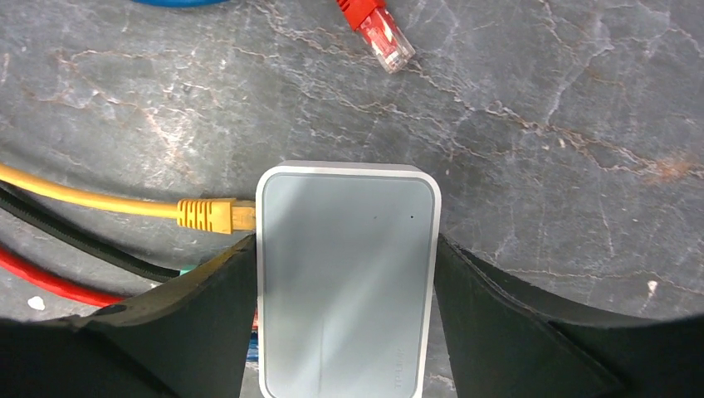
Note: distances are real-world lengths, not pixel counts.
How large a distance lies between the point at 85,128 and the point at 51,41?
35 millimetres

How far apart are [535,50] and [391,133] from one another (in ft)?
0.221

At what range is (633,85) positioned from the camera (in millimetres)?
150

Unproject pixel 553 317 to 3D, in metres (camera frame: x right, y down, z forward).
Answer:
(0.036, 0.021, 0.064)

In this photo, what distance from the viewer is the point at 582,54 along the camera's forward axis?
0.147 meters

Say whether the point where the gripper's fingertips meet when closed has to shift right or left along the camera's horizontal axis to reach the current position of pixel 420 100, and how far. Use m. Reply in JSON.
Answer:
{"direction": "right", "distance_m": 0.030}

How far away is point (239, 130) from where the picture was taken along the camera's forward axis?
149 millimetres

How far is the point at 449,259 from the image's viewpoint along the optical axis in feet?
0.397

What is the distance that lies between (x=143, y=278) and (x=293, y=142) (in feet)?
0.306

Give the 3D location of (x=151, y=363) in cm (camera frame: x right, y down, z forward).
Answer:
(-3.7, 3.0, 6.6)

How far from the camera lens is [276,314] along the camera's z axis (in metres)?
0.142

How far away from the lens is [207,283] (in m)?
0.093

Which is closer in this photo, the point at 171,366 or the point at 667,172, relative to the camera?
the point at 171,366

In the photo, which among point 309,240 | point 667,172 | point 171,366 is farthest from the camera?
point 667,172

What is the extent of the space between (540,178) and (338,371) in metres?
0.120

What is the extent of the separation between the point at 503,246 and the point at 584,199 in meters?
0.042

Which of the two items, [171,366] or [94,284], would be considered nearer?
[171,366]

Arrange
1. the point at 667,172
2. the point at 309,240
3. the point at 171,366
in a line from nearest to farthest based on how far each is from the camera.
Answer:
the point at 171,366, the point at 309,240, the point at 667,172

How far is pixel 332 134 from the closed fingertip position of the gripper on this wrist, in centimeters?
4.5

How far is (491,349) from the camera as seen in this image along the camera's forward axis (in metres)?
0.087

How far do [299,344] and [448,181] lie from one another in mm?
93

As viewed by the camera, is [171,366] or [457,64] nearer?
[171,366]

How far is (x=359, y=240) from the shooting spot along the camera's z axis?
0.447ft

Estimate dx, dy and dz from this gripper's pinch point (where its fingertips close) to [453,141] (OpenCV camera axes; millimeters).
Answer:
(45, -42, 3)

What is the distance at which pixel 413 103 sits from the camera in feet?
0.489

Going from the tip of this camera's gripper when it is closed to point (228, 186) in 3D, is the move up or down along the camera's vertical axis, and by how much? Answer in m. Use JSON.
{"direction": "up", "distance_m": 0.023}

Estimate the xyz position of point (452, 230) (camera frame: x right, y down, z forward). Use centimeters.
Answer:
(4.6, 1.3, 16.1)
